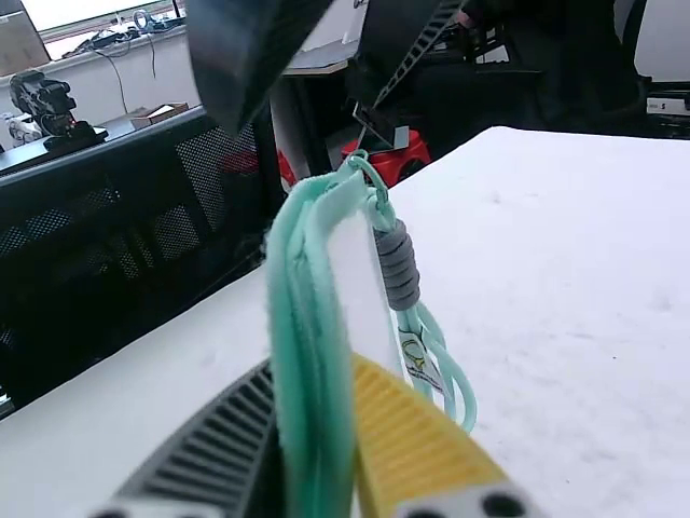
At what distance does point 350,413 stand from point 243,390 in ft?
0.084

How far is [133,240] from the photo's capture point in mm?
625

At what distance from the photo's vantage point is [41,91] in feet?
3.436

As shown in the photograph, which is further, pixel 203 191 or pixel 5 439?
pixel 203 191

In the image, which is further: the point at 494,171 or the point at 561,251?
the point at 494,171

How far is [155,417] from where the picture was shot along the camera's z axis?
16.25 inches

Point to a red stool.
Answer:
(376, 157)

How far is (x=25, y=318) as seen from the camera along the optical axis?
1.996 ft

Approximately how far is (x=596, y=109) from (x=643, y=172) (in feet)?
3.423

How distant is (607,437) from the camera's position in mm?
289

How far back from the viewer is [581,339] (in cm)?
35.6

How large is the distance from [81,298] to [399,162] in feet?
4.029

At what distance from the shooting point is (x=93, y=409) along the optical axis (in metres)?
0.444

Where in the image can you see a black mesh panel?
[129, 236]

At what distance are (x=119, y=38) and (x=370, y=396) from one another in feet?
6.778

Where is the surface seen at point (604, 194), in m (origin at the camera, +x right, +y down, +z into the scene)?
(0.269, -0.068, 0.509)

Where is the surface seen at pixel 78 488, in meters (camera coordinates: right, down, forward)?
(-0.204, 0.174, 0.371)

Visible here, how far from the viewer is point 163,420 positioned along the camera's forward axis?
40.8cm

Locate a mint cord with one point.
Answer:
(397, 264)

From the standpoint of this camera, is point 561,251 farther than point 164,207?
No
